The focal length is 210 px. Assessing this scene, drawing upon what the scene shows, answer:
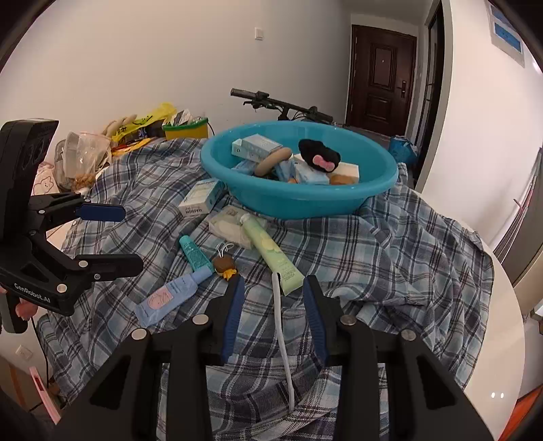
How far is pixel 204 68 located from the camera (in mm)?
807

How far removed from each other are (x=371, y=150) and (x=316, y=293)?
37.2 centimetres

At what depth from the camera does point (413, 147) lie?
2008 mm

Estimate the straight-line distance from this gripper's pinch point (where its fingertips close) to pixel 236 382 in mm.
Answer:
104

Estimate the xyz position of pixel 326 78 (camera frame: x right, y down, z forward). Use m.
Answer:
(0.732, -1.939, 2.145)

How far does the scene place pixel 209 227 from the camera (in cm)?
30.0

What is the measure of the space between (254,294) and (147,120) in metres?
0.707

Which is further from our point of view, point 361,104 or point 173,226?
point 361,104

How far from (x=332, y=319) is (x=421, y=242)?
10.90 inches

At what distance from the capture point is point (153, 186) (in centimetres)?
41.2

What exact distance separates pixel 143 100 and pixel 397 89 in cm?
395.0

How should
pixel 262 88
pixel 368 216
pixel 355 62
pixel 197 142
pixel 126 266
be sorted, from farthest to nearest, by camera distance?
pixel 355 62 → pixel 262 88 → pixel 197 142 → pixel 368 216 → pixel 126 266

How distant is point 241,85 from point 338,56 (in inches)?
90.75

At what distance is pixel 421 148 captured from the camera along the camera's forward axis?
1.859 metres

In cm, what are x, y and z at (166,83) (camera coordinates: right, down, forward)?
(-46.7, -64.3, 68.3)

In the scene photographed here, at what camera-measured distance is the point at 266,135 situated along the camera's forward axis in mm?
464

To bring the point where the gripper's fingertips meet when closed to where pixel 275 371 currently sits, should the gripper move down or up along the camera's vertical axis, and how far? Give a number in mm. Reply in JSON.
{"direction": "down", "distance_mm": 95}

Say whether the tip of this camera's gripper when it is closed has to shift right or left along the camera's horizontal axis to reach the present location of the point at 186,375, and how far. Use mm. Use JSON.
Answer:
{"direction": "left", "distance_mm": 27}

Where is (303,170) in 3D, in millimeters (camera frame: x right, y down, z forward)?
(53, -91, 327)

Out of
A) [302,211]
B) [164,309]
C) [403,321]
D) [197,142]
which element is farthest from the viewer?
[197,142]

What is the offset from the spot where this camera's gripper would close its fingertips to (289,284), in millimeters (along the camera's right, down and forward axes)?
(21, 30, 107)

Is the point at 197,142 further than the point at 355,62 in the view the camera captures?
No

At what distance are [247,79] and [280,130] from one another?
96.7cm

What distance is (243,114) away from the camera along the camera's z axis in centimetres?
122.9

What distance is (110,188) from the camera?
410 millimetres

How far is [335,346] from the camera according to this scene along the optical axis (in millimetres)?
68

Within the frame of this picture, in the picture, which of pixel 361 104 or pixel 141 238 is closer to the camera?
pixel 141 238
